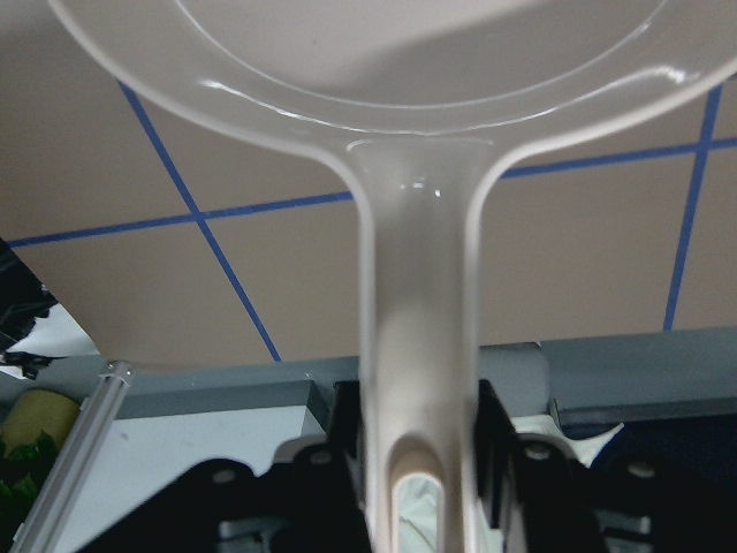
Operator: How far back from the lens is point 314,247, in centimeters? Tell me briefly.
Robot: 57.3 cm, roughly.
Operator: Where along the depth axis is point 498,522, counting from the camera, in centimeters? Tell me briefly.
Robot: Estimated at 12.1 cm.
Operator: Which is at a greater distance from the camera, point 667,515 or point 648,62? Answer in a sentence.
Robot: Point 648,62 is further.
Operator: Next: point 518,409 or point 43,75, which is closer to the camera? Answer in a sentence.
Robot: That would be point 43,75.
